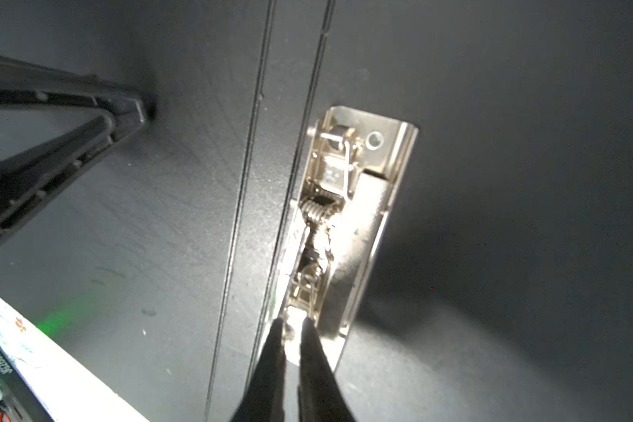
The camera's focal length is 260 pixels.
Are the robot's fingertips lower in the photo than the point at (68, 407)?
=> no
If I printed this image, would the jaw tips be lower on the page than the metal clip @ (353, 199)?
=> yes
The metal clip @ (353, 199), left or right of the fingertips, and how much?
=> right: 2.1 cm
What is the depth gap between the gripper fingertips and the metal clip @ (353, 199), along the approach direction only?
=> roughly 1.3 cm
